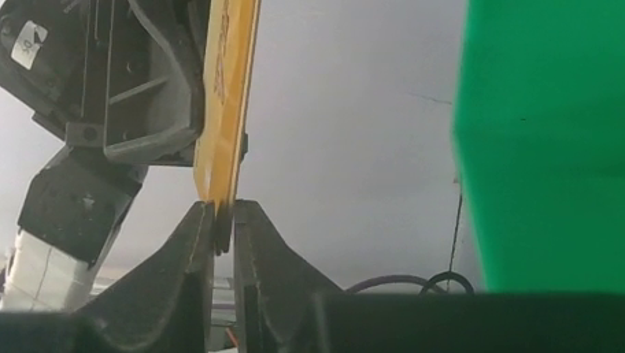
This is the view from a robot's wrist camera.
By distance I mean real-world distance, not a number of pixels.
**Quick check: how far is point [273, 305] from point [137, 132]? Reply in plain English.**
From point [273, 305] to point [137, 132] it is 17.1 cm.

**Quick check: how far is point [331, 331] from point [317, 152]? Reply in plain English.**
From point [331, 331] to point [317, 152] it is 67.4 cm.

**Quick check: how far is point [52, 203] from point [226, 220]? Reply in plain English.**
From point [52, 203] to point [226, 220] it is 25.0 cm.

